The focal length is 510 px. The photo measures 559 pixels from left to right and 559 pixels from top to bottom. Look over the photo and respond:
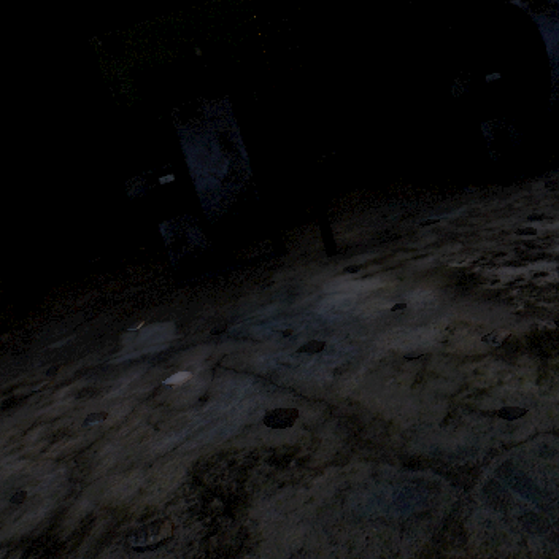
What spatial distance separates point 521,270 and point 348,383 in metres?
1.68

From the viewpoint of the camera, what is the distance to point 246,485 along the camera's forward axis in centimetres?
235

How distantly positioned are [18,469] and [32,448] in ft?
0.67

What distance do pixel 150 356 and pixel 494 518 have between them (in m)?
3.00

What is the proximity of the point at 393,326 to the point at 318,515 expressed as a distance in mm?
1646

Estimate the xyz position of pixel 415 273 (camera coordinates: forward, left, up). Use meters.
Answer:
(4.22, -1.12, 0.04)

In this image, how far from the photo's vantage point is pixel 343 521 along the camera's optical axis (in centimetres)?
199

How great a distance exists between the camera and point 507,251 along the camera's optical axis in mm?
4101

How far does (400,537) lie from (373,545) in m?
0.10

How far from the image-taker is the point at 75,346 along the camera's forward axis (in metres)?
4.96

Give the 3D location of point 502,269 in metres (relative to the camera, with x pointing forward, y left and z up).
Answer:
(3.81, -1.66, 0.07)

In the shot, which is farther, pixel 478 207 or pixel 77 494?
pixel 478 207

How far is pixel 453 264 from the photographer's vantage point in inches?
164

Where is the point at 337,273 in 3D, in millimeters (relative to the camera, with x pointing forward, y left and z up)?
(4769, -541, 41)

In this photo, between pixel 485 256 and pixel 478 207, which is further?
pixel 478 207

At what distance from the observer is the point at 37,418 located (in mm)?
3670

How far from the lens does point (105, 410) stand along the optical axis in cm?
348

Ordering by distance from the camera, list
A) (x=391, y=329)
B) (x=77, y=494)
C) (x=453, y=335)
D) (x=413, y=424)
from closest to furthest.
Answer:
(x=413, y=424) → (x=77, y=494) → (x=453, y=335) → (x=391, y=329)

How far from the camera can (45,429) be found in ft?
11.4

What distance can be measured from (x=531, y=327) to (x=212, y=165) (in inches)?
141

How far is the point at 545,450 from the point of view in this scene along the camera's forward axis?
2.04 m

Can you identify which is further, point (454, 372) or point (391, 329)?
point (391, 329)

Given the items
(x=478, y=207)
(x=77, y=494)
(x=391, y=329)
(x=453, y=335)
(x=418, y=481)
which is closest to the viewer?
(x=418, y=481)
